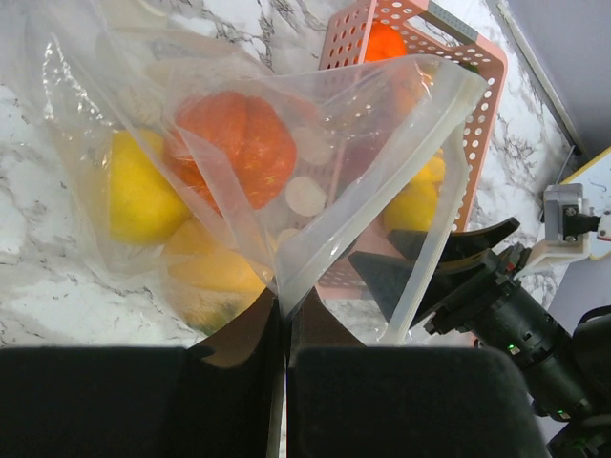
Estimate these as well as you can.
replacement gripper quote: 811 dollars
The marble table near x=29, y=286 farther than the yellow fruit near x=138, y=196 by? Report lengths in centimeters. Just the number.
8.3
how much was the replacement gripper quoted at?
811 dollars
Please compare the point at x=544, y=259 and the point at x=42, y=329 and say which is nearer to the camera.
point at x=544, y=259
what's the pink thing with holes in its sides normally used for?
holding and carrying things
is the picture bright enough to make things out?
yes, it's lit well enough to see things clearly.
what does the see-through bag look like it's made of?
clear plastic
